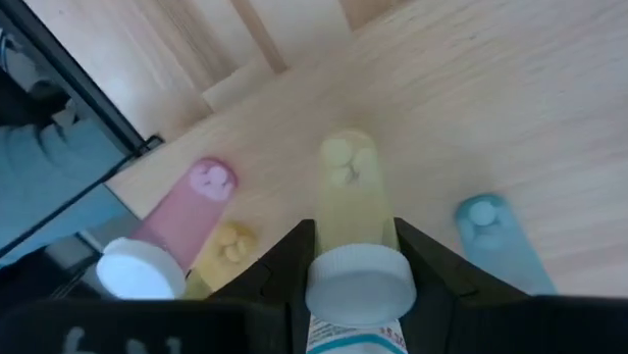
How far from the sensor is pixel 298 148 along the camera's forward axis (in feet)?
0.458

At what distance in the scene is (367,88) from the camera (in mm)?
121

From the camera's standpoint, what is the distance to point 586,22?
99mm

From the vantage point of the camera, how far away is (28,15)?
0.175m

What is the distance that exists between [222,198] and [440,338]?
0.344 feet

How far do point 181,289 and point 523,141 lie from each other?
0.131m

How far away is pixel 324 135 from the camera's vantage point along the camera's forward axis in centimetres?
13.4

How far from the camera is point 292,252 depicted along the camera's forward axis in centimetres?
8.0

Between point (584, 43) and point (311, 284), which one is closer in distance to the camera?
point (311, 284)

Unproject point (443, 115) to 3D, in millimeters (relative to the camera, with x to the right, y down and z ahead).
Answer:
(48, -22, 121)

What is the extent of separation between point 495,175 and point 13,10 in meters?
0.250

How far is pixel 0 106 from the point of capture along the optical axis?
0.551 metres

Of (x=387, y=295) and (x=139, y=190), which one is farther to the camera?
(x=139, y=190)

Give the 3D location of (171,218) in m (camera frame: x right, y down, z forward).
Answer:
(-0.051, 0.015, 0.118)

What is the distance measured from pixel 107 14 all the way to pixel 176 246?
133 millimetres

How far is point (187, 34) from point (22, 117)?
58.7cm

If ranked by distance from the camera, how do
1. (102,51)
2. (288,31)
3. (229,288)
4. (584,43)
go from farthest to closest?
(102,51)
(288,31)
(584,43)
(229,288)

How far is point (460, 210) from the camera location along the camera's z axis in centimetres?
14.1

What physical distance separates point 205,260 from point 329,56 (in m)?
0.106

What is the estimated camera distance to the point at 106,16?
0.552 ft

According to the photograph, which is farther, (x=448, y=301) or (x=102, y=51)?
(x=102, y=51)

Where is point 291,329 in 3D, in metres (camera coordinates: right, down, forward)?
(-0.005, 0.032, 0.069)

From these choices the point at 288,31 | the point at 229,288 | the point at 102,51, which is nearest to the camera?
the point at 229,288
